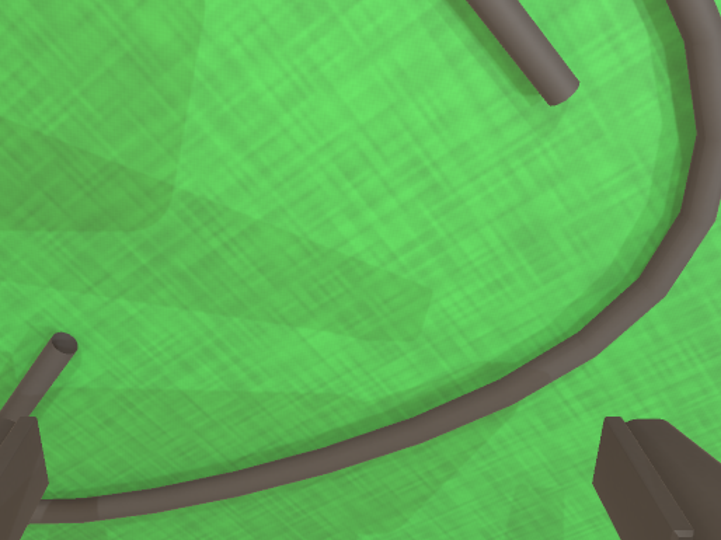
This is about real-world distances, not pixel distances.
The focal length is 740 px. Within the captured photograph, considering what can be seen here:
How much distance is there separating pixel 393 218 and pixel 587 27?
0.037m

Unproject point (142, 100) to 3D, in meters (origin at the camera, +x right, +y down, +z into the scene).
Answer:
(-0.030, -0.024, 0.103)

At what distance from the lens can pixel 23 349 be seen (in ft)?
0.417

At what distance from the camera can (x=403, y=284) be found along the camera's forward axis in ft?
0.387

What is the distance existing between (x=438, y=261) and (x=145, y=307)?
1.92 inches

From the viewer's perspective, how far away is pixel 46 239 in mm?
115

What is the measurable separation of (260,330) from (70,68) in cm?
5.0

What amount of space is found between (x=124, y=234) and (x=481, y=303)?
0.058 m

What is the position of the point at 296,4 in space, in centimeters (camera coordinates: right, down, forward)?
(-0.8, -3.4, 9.5)

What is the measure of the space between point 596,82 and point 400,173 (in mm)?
29

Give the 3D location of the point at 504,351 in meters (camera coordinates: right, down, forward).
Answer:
(0.024, 0.014, 0.125)

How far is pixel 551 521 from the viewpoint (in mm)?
147

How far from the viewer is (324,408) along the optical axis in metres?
0.133

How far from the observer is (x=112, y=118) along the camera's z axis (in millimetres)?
104

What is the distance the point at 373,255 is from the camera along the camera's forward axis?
115 millimetres

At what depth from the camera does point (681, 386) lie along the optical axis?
0.419ft

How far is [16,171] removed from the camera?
10.9cm
